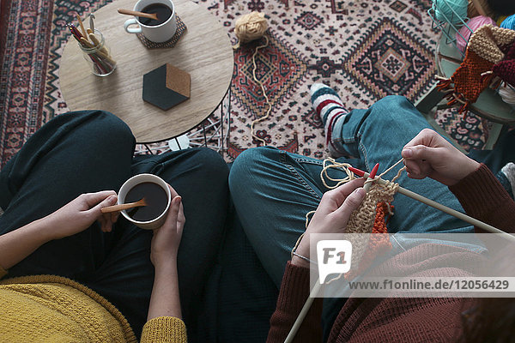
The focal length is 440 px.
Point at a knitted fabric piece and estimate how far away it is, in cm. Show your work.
Position in the image: (370, 225)
Edge pixels: (353, 277), (382, 185)
Apparent size = sqrt((382 - 353)^2 + (277 - 185)^2) = 96 px
True size: about 14.9 cm
Depth = focal length * true size / apparent size = 440 * 14.9 / 96 = 68.3 cm
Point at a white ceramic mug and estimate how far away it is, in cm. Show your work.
Position in the image: (142, 180)
Edge pixels: (136, 175), (156, 228)
Apparent size = sqrt((156 - 136)^2 + (228 - 175)^2) = 57 px
True size: about 9.7 cm
Depth = focal length * true size / apparent size = 440 * 9.7 / 57 = 74.9 cm
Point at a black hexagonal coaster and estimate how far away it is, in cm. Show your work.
Position in the image: (166, 87)
Edge pixels: (143, 91), (190, 82)
Apparent size = sqrt((190 - 143)^2 + (91 - 82)^2) = 48 px
True size: about 9.9 cm
Depth = focal length * true size / apparent size = 440 * 9.9 / 48 = 90.8 cm
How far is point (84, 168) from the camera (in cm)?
79.6
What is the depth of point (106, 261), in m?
0.786
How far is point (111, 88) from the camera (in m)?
0.948
